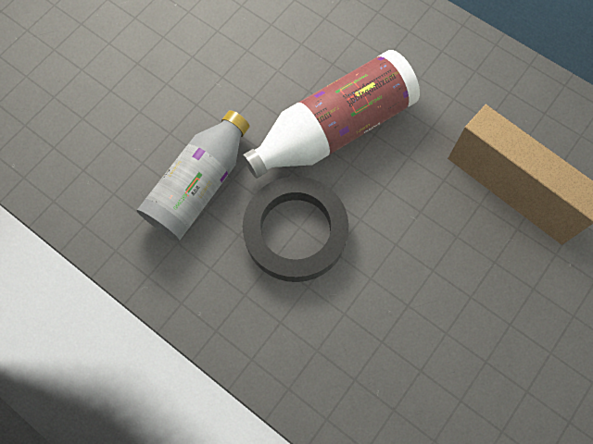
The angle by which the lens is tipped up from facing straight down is 19°.
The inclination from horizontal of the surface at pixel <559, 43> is 90°.
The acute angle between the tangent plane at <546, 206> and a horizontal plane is 90°.
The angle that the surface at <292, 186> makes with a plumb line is 90°.
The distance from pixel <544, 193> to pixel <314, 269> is 24.5 cm.
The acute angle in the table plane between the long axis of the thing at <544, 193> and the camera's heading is 46°.
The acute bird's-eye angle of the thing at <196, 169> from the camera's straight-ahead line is 35°.
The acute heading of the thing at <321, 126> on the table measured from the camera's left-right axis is 33°.
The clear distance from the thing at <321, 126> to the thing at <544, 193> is 6.6 cm.
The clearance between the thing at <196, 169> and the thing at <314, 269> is 3.8 cm.
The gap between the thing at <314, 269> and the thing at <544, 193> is 13.9 cm.
